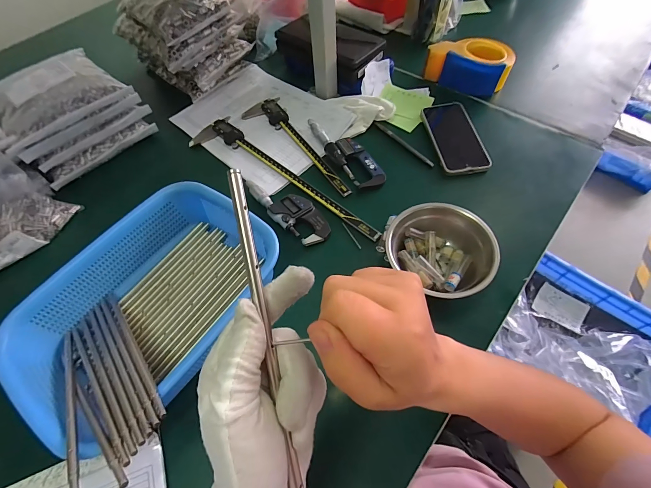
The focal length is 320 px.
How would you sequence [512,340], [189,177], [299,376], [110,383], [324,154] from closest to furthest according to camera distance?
[299,376], [110,383], [324,154], [189,177], [512,340]

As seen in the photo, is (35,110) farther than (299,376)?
Yes

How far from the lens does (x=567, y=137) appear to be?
49.1 centimetres

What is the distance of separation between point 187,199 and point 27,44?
2.881 feet

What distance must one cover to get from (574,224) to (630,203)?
0.186 m

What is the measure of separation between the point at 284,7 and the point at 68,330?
2.177 ft

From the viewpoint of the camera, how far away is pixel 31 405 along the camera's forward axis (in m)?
0.307

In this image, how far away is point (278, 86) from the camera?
0.621 m

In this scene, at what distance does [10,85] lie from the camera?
0.492m

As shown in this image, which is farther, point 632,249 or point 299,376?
point 632,249

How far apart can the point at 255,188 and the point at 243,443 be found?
0.389 meters

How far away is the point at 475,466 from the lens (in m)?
0.371

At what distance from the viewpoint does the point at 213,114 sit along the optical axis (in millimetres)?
589

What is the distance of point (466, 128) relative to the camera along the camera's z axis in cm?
51.7

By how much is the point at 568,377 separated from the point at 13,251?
3.022 ft

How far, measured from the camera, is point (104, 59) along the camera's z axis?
1000 millimetres

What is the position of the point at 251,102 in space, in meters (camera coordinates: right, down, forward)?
(-0.142, -0.269, 0.601)

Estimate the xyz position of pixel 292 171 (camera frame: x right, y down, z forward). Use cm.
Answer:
(-5.3, -11.8, 51.3)

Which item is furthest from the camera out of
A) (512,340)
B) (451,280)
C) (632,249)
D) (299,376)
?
(632,249)

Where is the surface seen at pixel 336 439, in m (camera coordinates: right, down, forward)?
(0.011, 0.199, 0.320)

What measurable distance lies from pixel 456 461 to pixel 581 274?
1.891ft

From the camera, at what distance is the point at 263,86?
622 millimetres
